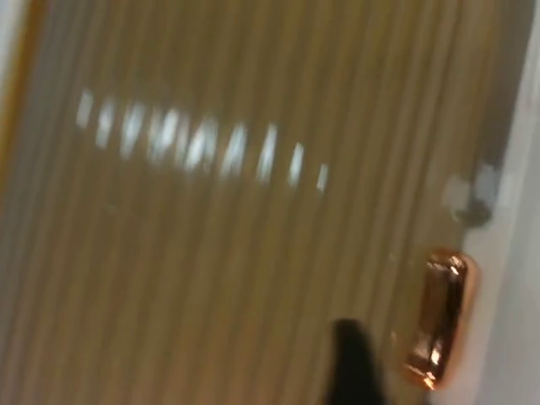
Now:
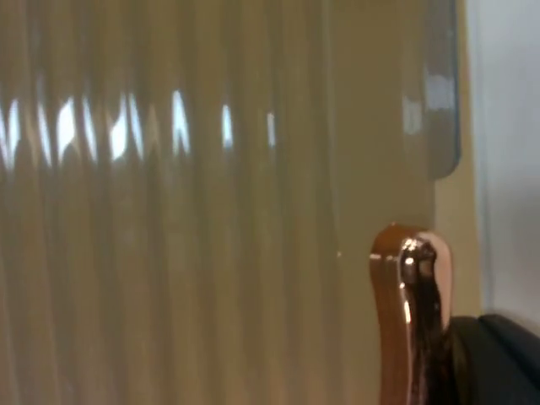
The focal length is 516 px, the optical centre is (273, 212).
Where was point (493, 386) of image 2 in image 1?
on the gripper
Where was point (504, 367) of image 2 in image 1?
on the gripper
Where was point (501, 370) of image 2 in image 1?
on the gripper
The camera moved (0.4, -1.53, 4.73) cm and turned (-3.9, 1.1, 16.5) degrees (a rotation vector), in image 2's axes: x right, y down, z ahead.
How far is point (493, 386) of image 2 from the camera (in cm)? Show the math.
Match in image 1: it moves with the camera, so can't triangulate
Estimated depth ≈ 8.9 cm
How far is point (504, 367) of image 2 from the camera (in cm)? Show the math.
Match in image 1: it moves with the camera, so can't triangulate
Estimated depth ≈ 9.4 cm
